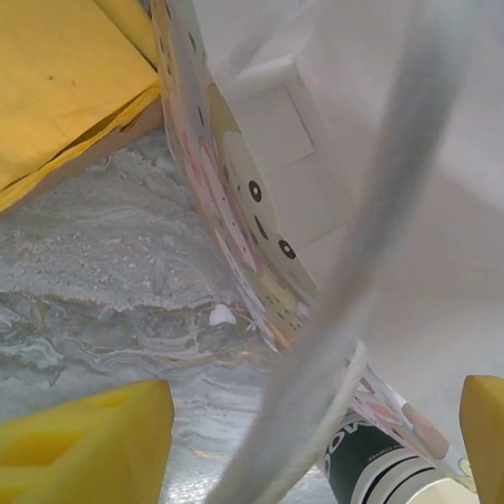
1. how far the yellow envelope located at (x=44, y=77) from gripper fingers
29.5 centimeters.
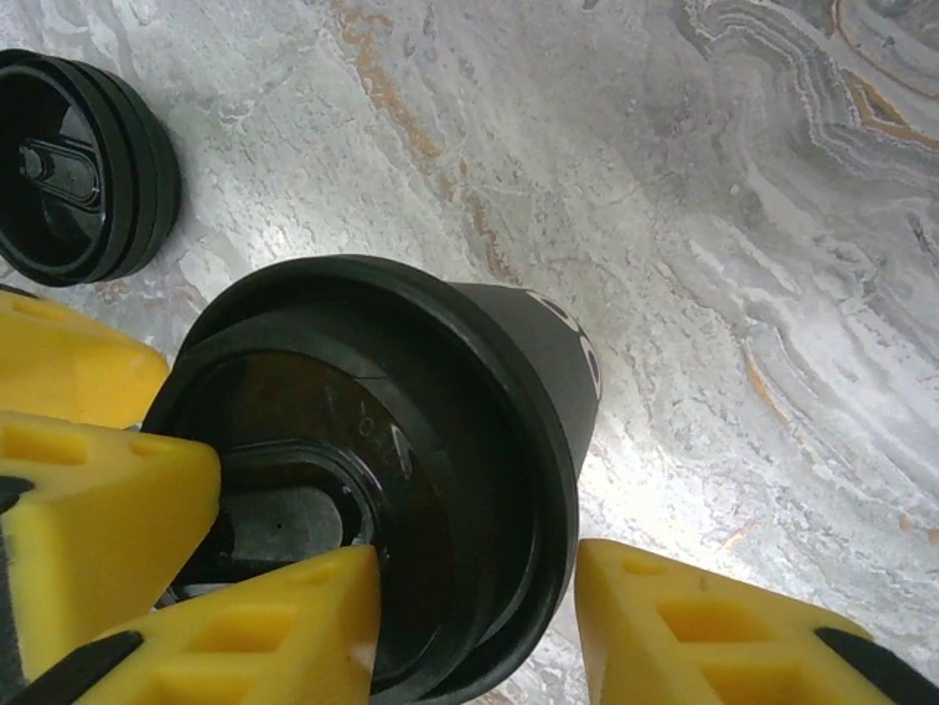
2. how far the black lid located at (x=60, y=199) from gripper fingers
26.2 centimeters.
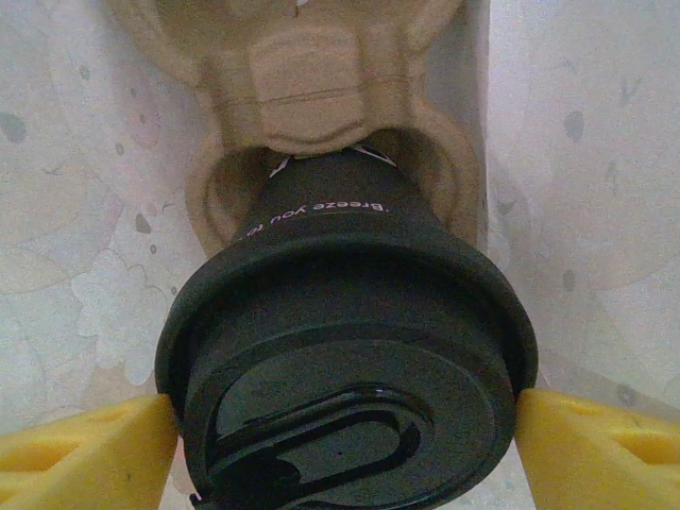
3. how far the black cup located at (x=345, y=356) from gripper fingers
2.9 centimeters.
